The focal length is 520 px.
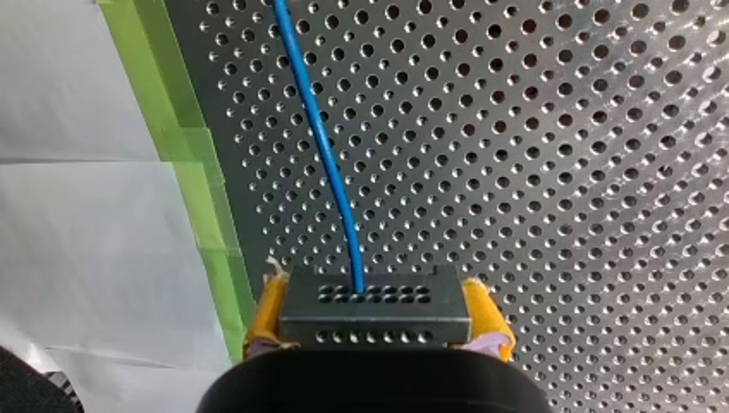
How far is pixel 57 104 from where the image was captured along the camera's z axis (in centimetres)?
41.5

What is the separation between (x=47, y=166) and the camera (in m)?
0.45

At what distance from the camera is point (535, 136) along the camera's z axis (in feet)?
1.12

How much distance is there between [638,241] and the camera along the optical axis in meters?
0.36

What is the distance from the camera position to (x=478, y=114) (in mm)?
344

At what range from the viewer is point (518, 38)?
0.32 meters

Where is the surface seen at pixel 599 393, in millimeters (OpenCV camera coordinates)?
(194, 144, 435)

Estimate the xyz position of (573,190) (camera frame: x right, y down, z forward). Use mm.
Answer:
(141, -21, 353)

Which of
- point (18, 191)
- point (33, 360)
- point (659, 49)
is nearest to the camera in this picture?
point (659, 49)

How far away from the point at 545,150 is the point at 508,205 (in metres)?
0.05

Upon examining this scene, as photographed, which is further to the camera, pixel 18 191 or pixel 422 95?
pixel 18 191

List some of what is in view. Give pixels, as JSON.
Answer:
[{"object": "grey metal block connector", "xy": [373, 298]}, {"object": "thin blue cable", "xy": [322, 147]}]

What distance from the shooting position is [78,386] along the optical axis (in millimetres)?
651

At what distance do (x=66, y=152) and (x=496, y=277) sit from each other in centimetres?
37.0

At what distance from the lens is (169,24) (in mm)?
361

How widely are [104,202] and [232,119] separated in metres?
0.16

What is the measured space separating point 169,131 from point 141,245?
0.13 meters

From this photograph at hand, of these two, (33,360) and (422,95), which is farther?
(33,360)
